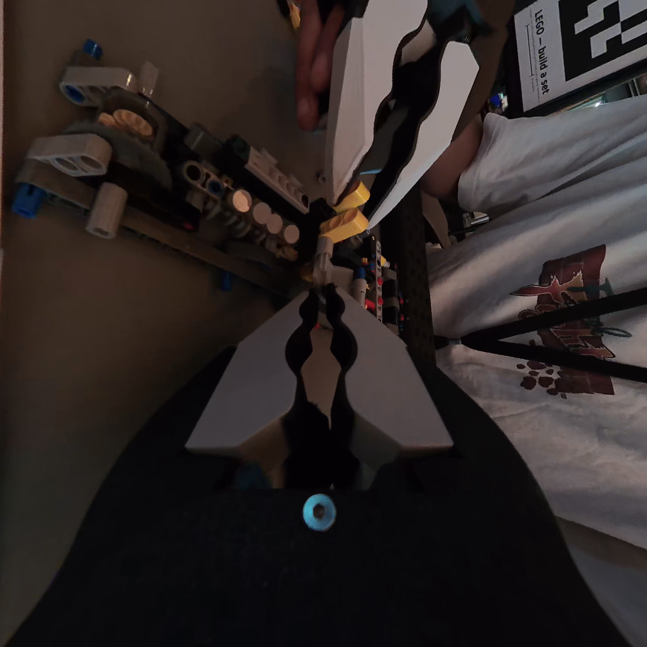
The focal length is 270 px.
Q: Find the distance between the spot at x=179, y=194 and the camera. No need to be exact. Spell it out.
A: ten centimetres
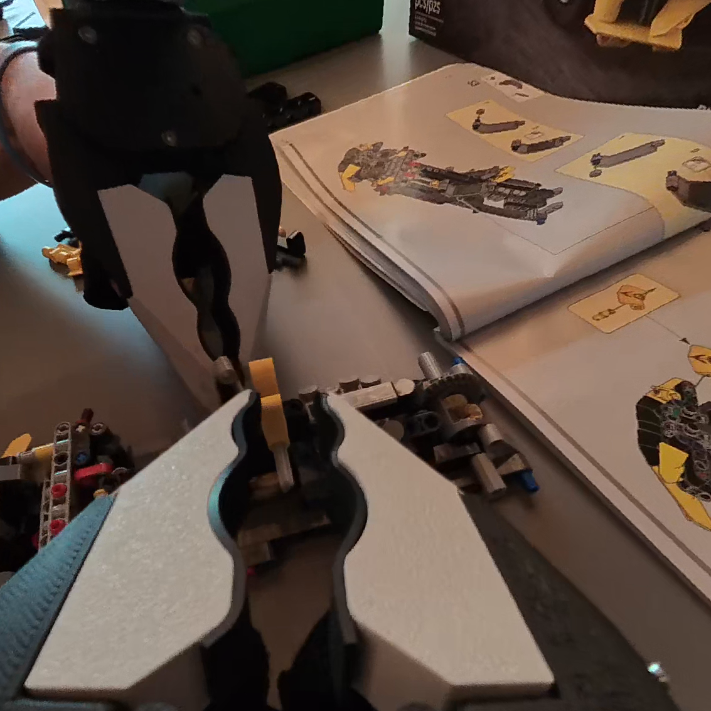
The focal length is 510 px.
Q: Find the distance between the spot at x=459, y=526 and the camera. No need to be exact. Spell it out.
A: nine centimetres
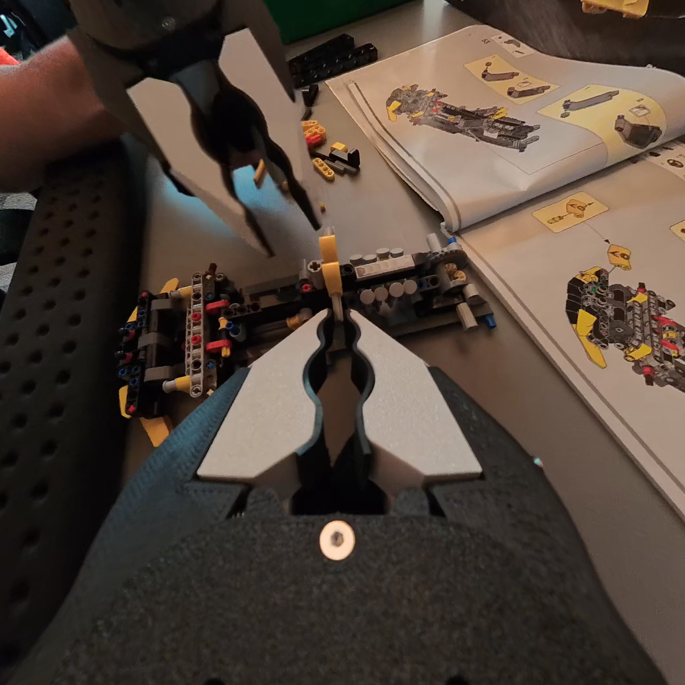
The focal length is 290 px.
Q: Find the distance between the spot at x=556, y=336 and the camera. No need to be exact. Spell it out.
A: seventeen centimetres
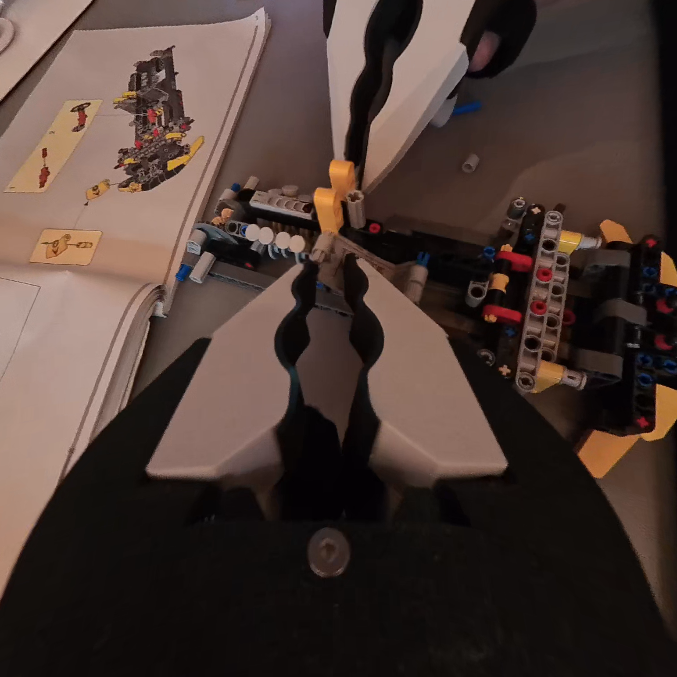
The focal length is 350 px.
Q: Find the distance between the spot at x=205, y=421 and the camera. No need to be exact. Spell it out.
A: seven centimetres
